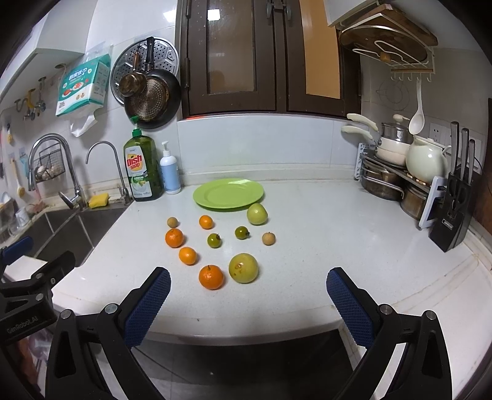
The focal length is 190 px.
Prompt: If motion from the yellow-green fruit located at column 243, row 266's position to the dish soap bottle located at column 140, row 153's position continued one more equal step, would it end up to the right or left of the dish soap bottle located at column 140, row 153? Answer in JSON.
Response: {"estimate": "left"}

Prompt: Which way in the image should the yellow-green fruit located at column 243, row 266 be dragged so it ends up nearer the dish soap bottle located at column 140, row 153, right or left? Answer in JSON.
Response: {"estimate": "left"}

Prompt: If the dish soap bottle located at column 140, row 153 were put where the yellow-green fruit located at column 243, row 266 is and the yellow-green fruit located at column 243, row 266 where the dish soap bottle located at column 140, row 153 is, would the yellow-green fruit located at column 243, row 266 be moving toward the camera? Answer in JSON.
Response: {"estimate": "no"}

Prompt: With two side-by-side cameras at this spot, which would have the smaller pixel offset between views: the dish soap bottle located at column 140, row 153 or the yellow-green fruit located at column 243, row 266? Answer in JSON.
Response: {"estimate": "the dish soap bottle"}

